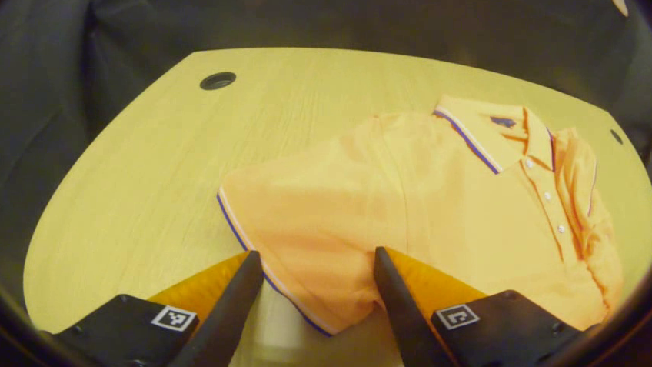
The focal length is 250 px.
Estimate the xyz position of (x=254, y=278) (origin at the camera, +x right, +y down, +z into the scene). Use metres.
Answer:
(-0.041, 0.065, 0.132)

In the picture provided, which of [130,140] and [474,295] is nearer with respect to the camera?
[474,295]

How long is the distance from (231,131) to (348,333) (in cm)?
24.4

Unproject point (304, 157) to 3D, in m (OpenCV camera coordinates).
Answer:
(-0.019, -0.026, 0.213)

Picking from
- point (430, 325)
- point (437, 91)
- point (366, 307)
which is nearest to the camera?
point (430, 325)

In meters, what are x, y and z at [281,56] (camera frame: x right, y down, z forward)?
(-0.077, -0.247, 0.366)

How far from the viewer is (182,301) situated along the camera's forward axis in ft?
0.271

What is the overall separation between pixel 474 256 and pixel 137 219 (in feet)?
0.951

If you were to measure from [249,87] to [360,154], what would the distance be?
203 mm

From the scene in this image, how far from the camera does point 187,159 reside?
228 millimetres

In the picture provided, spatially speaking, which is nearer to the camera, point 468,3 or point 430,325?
point 430,325

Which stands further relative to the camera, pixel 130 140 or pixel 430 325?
pixel 130 140

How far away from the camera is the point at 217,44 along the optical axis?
394 millimetres

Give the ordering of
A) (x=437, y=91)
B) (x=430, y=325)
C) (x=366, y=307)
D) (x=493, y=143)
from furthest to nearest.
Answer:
(x=437, y=91)
(x=493, y=143)
(x=366, y=307)
(x=430, y=325)

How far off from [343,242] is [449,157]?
13.6cm

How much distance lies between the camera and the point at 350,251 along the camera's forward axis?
0.159m

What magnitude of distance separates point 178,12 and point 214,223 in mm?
489

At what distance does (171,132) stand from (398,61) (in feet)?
1.249

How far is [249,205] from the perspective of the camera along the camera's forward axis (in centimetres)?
17.5

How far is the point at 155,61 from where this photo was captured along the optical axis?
42.4 centimetres

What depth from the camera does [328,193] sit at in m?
0.186

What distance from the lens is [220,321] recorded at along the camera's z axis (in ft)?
0.252

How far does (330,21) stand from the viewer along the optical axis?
1.118 ft
